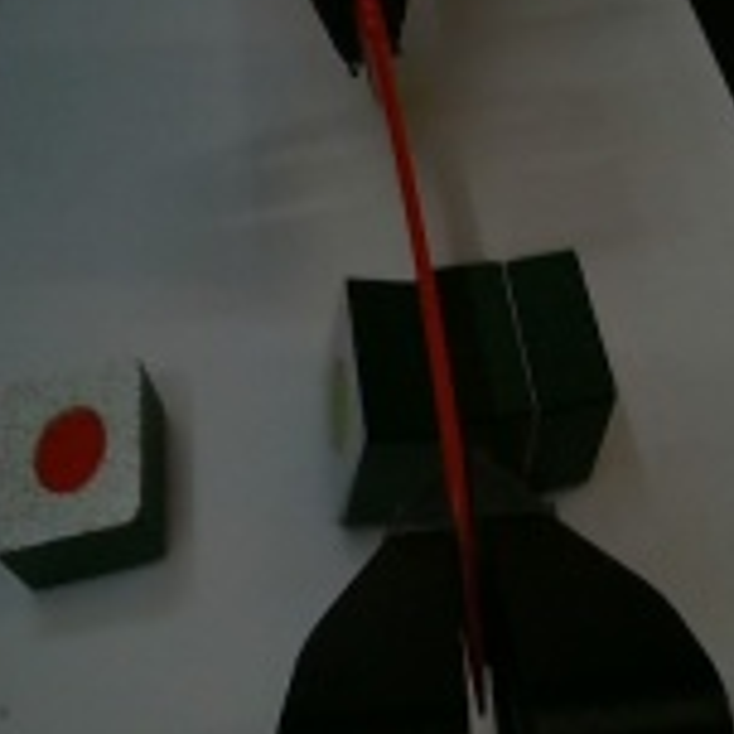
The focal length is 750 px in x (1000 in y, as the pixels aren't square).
Which is more close to camera, point (557,118) or point (321,586)? -> It's point (321,586).
Which is more close to camera, point (567,427) or point (26,108)? -> It's point (567,427).
Which is more close to camera, point (70,79) or point (41,485)? -> It's point (41,485).
what is distance of point (7,712) to the camera -> That's 188 mm.
Calculate the distance from point (7,712) to point (41,485). -> The distance is about 42 mm.
